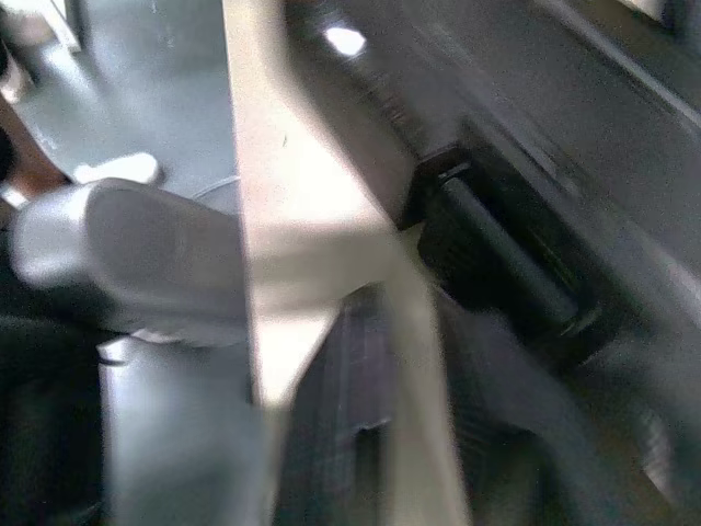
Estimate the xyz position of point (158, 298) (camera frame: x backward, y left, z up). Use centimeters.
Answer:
(-29.4, 12.7, -2.5)

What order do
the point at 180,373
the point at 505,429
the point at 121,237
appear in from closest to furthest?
1. the point at 505,429
2. the point at 121,237
3. the point at 180,373

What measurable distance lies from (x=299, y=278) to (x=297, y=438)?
64mm

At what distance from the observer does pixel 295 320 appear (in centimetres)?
11.5

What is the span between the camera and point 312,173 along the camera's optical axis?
13.7 centimetres

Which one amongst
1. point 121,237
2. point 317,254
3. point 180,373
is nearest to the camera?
point 317,254

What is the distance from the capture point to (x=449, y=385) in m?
0.069

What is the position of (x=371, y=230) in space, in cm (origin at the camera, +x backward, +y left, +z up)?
(-12.5, -0.8, 0.9)

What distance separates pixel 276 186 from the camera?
0.138 m

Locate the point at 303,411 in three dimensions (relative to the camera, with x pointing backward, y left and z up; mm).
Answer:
(-63, 6, -22)

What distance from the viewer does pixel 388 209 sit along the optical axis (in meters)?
0.123

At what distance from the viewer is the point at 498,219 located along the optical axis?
9.1 centimetres

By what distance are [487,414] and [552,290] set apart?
0.100 feet

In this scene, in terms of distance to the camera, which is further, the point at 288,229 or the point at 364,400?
the point at 288,229

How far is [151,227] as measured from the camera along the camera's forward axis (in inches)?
11.69

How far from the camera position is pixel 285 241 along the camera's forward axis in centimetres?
12.8

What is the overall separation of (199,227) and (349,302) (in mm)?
278

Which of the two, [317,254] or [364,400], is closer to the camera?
[364,400]

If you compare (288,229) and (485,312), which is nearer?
(485,312)

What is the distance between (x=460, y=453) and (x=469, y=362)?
1.4 cm

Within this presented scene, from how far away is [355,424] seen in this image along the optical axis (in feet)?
0.204

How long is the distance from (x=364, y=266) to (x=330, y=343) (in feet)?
0.156
